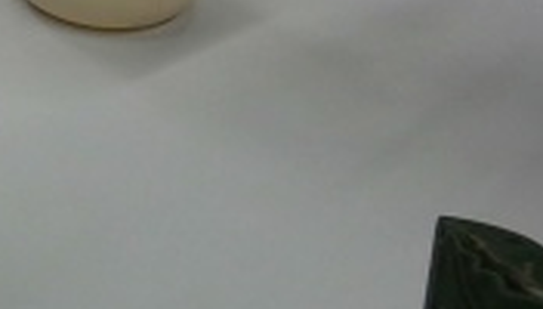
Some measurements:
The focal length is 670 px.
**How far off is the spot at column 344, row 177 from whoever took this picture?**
It's roughly 29.3 centimeters from the lens.

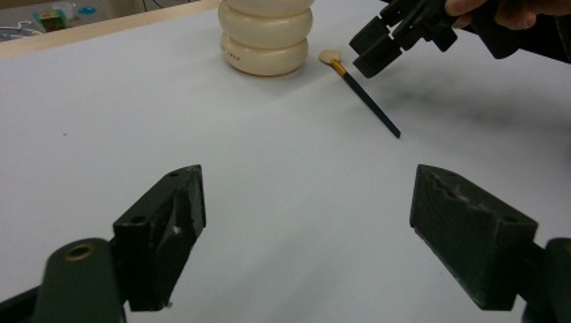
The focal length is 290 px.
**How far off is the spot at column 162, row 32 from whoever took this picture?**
It's roughly 38.5 centimeters from the lens.

